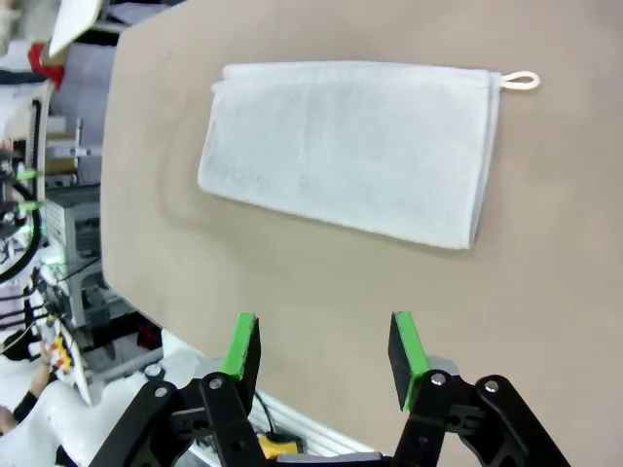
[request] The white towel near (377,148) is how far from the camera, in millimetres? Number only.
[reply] 342
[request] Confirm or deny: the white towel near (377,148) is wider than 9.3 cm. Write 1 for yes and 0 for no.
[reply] 1
